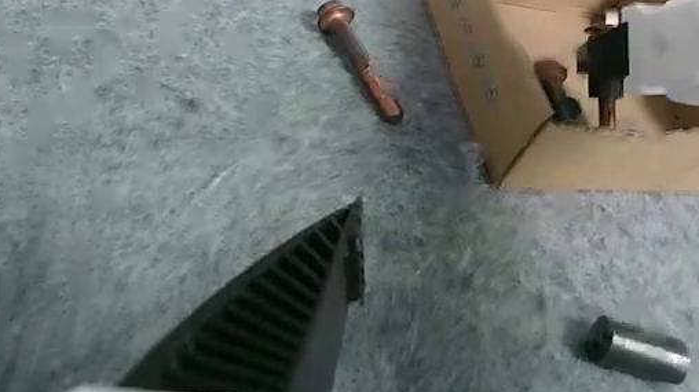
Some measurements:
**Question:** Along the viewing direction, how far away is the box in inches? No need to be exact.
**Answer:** About 12 in

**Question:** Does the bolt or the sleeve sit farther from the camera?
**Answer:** The bolt

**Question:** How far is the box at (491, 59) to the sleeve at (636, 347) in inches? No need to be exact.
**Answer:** About 5 in

